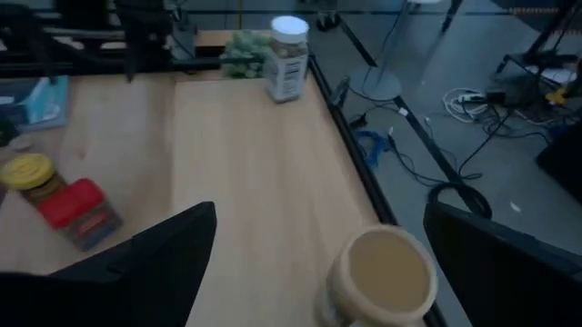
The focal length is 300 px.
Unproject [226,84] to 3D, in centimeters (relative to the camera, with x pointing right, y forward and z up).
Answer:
(-9.9, 44.5, 12.0)

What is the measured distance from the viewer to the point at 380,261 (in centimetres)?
17.6

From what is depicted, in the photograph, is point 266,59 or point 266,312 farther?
point 266,59

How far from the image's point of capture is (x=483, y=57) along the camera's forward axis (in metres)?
2.541

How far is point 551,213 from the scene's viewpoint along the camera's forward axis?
1561 millimetres

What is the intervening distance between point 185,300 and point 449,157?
1.897 m

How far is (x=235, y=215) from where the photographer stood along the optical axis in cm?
31.2

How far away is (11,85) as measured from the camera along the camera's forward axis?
1.922 ft

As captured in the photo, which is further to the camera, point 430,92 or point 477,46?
point 477,46

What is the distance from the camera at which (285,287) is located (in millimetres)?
271

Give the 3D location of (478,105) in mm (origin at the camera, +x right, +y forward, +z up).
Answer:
(1318, 2082, 416)

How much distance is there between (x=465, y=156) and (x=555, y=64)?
46.66 inches

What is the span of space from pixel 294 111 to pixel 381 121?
1.549m

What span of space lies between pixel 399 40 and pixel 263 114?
257.1 cm

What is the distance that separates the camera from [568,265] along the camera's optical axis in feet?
0.203

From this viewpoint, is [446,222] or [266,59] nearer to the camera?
[446,222]

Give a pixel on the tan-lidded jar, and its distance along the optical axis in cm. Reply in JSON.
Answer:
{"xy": [382, 283], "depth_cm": 16.8}

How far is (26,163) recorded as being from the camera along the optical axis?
0.363 metres
